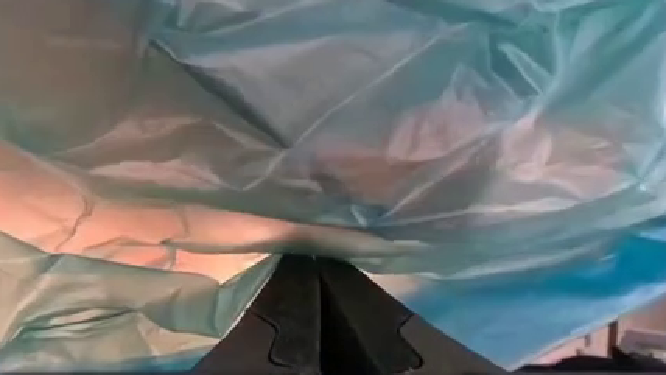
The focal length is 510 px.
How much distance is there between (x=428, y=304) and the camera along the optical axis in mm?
111

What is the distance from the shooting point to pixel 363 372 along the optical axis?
2.71 inches

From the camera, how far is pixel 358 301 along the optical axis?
80mm

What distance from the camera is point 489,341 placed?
11.4 centimetres

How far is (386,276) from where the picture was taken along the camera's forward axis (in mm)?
108

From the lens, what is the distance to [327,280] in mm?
89

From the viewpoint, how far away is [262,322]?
0.230 ft

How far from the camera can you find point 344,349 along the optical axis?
7.7 cm

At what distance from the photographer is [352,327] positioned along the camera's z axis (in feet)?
0.239
